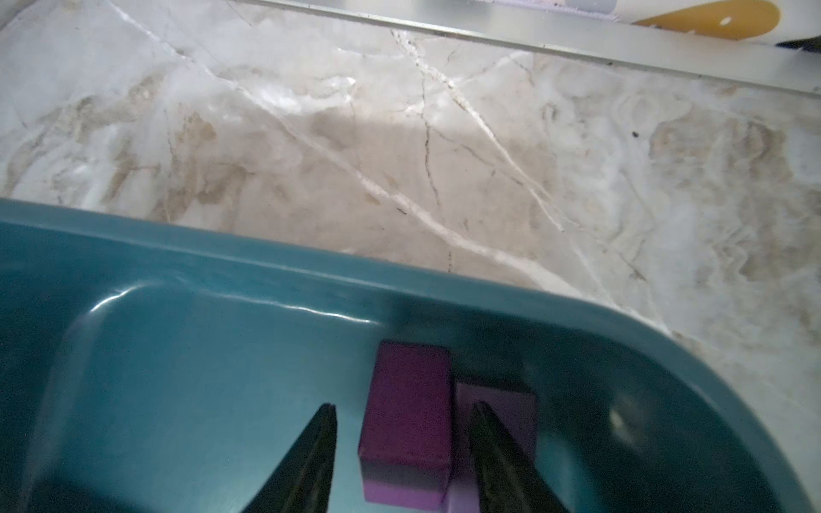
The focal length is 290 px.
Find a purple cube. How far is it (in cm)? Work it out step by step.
Pixel: (406, 424)
Edge pixels: (364, 419), (451, 431)
Size in the image = √((451 − 364)² + (431 − 419)²) = 88 px
Real size ≈ 2.9 cm
Distance from the camera = focal length × real size / size in the image = 290 × 2.9 / 88 = 9.6 cm
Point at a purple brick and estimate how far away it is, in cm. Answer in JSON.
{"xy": [514, 405], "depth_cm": 10.2}
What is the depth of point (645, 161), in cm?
12.8
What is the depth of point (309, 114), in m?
0.144
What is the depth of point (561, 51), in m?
0.152
